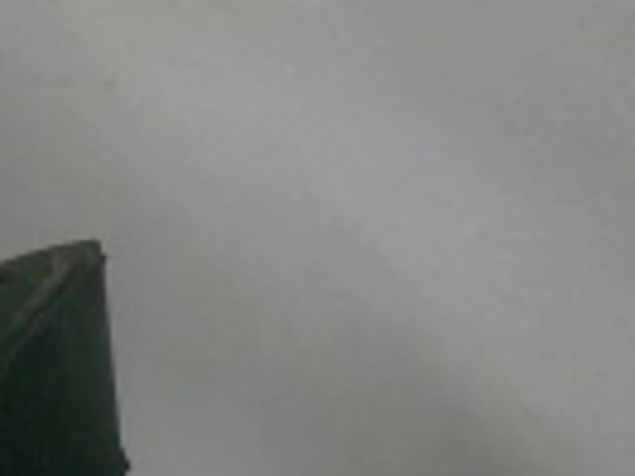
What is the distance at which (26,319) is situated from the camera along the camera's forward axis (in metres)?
0.085

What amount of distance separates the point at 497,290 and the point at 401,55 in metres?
0.047

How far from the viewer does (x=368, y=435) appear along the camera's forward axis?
0.155 metres

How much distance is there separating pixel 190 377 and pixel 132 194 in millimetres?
32

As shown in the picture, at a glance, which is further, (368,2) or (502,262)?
(368,2)

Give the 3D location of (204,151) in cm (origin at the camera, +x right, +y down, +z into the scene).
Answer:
(-1.8, -1.4, 17.6)

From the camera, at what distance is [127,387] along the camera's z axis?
15.9 cm

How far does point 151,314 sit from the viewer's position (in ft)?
0.537

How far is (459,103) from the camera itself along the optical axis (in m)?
0.180

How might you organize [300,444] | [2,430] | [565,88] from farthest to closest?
[565,88]
[300,444]
[2,430]

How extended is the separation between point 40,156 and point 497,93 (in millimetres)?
77

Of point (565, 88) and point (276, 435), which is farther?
point (565, 88)

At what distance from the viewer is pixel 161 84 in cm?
18.1

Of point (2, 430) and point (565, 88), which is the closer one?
point (2, 430)

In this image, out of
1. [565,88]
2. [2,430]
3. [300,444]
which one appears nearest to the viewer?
[2,430]

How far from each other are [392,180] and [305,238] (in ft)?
0.058

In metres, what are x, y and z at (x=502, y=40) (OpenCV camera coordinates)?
(0.033, -0.035, 0.186)

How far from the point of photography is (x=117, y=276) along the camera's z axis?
166 mm

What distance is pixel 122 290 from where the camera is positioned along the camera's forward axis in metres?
0.165

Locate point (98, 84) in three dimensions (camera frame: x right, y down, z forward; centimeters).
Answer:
(-3.6, -2.6, 18.1)

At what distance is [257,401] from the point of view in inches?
6.20

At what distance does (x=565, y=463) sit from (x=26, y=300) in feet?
0.308
